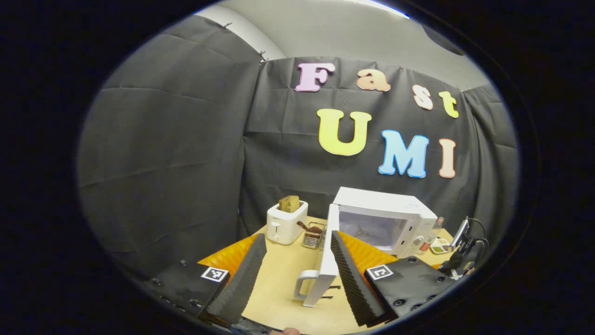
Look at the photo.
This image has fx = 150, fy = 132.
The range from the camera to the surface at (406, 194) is 80.3 cm.
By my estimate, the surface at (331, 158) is 91.5 cm from the camera.
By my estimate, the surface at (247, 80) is 87.7 cm from the camera.
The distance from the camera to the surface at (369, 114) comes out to 84.4 cm.
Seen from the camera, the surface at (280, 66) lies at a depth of 95.8 cm.
